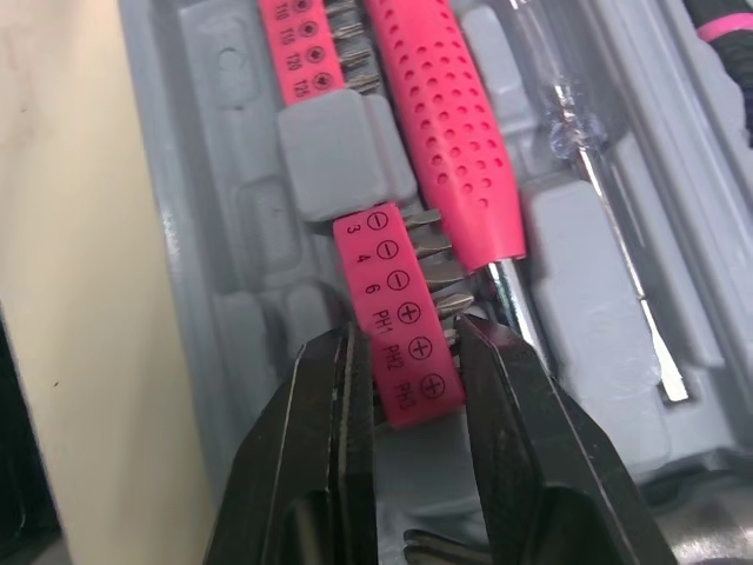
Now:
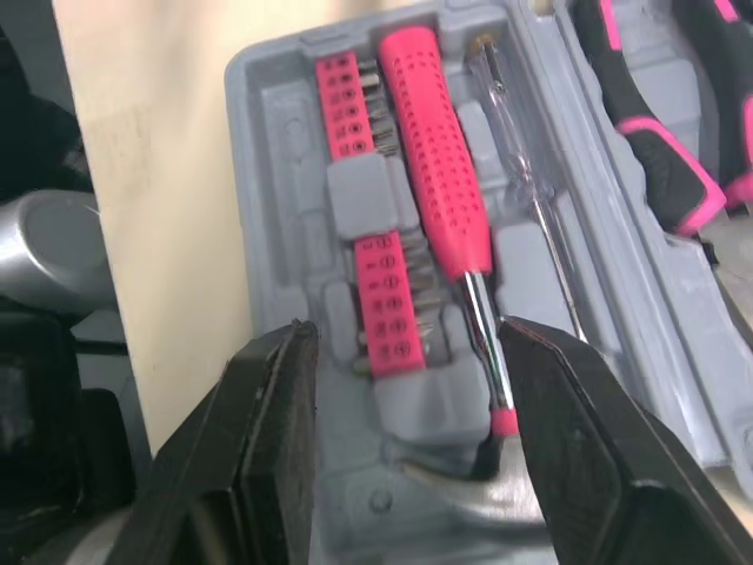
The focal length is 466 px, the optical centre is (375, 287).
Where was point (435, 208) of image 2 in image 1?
[439, 168]
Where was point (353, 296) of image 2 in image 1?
[329, 303]
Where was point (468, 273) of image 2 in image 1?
[493, 261]
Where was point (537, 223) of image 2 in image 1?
[587, 181]
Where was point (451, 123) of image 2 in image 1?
[454, 38]
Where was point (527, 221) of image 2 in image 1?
[575, 180]
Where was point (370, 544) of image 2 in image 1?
out of view
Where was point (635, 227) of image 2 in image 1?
[735, 179]
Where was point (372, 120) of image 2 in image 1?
[338, 41]
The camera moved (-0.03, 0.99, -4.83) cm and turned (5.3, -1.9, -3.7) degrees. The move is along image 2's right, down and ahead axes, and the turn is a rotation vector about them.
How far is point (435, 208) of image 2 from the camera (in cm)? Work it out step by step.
Match in image 1: (439, 168)
Lens distortion: small
With the camera's turn undone = (439, 168) rotated by (-5.3, 1.9, 3.7) degrees = (460, 217)
Parallax in x = 460 − 435 = 25 px
Pixels from centre = 460 − 375 = 85 px
Depth = (focal length × move right − pixels from centre × move ahead) / parallax = (466 × (-0.03) − 85 × (-4.83)) / 25 = (-13.98 − (-410.55)) / 25 = 396.57 / 25 = 15.9 cm
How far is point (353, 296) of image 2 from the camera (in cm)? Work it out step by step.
Match in image 1: (329, 303)
Lens distortion: small
With the camera's turn undone = (329, 303) rotated by (-5.3, 1.9, 3.7) degrees = (342, 344)
Parallax in y = 344 − 296 = 48 px
Pixels from centre = 344 − 287 = 57 px
Depth = (focal length × move down − pixels from centre × move ahead) / parallax = (466 × 0.99 − 57 × (-4.83)) / 48 = (461.34 − (-275.31)) / 48 = 736.65 / 48 = 15.3 cm
